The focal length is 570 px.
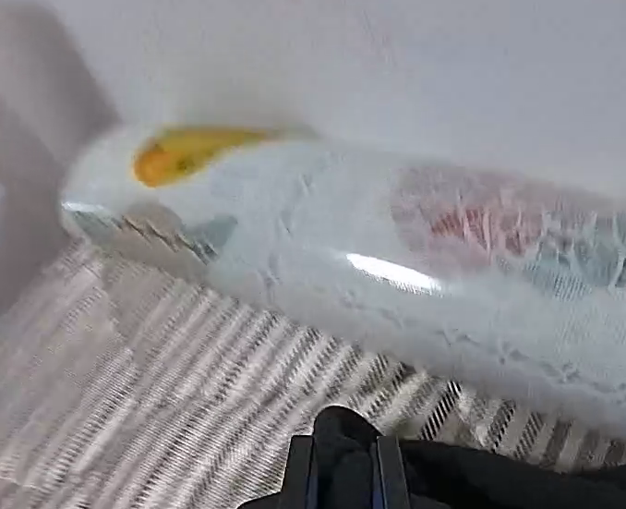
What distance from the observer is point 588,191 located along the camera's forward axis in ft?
0.414

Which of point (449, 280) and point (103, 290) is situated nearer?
point (449, 280)

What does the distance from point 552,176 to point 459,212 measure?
0.081 feet

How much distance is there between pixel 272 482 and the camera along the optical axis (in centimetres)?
14.2

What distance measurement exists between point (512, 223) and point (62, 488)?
0.153 m

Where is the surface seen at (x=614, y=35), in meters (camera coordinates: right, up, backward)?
(0.058, 0.045, -0.096)

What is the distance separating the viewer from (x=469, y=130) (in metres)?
0.134

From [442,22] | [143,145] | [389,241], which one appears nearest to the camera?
[442,22]

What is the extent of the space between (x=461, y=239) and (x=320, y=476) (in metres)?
0.063

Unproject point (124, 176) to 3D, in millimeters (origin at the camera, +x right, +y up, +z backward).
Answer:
(-68, 29, -196)

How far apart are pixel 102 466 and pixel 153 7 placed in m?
0.141

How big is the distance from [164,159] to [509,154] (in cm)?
11.5

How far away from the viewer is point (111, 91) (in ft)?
0.648

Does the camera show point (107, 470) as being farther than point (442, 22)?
Yes

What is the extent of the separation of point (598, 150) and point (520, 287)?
3.7cm

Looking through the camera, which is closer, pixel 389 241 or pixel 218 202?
pixel 389 241

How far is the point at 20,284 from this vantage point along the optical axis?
265mm

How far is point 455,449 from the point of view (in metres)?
0.121

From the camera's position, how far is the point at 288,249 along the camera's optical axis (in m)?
0.149

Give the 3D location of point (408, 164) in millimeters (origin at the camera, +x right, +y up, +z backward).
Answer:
(25, 24, -147)

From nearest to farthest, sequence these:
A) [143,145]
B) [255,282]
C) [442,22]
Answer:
[442,22] < [255,282] < [143,145]

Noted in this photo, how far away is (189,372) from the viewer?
0.566ft

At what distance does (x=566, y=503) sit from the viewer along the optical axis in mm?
97
